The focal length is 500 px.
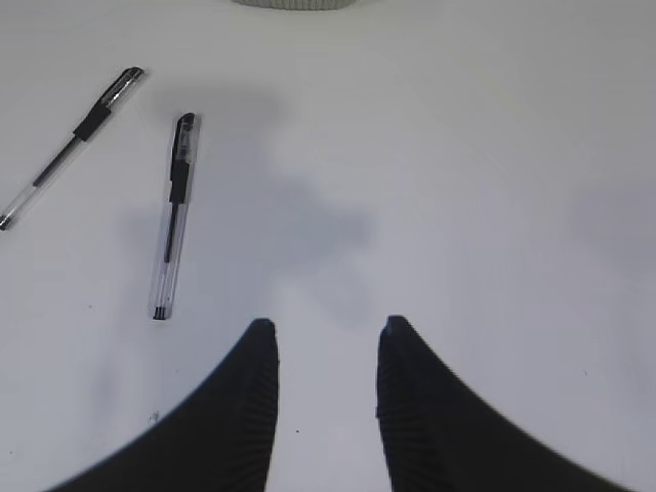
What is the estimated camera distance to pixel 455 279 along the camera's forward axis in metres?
0.362

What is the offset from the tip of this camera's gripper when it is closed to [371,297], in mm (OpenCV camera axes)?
(30, 25, 235)

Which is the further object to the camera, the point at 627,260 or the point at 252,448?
the point at 627,260

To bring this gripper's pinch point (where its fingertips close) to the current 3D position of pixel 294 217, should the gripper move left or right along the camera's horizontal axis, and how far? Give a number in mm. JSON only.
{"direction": "left", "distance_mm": 25}

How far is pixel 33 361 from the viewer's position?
0.339 m

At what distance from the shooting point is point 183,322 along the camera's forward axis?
1.141 ft

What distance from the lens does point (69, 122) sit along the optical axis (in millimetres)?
373

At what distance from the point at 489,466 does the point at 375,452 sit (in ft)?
0.975

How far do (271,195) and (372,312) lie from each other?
112 millimetres

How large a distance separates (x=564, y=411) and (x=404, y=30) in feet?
0.999

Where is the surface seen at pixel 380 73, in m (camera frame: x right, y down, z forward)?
(0.039, -0.120, 0.393)

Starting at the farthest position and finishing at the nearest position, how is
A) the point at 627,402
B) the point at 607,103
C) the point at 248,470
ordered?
the point at 607,103
the point at 627,402
the point at 248,470

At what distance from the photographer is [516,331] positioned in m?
0.356

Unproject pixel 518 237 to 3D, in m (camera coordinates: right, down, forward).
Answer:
(0.137, 0.008, 0.370)

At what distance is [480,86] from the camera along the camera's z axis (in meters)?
0.393

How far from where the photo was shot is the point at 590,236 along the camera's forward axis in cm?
37.3

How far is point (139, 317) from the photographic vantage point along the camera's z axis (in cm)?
34.7

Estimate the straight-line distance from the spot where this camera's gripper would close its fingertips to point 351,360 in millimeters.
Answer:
236

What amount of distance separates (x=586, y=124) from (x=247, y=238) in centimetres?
27.2

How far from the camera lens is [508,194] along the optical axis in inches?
14.81

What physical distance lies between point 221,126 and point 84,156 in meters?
0.101

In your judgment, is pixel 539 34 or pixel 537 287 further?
pixel 539 34

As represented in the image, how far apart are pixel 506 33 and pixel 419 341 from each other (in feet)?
1.216

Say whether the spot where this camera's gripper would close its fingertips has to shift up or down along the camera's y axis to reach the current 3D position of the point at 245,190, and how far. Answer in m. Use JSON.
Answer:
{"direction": "up", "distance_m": 0.052}

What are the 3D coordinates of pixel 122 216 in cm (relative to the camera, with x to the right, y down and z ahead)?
(-14.8, -0.7, 36.1)

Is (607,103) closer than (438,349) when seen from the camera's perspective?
No

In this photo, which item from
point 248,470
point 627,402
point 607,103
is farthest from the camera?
point 607,103
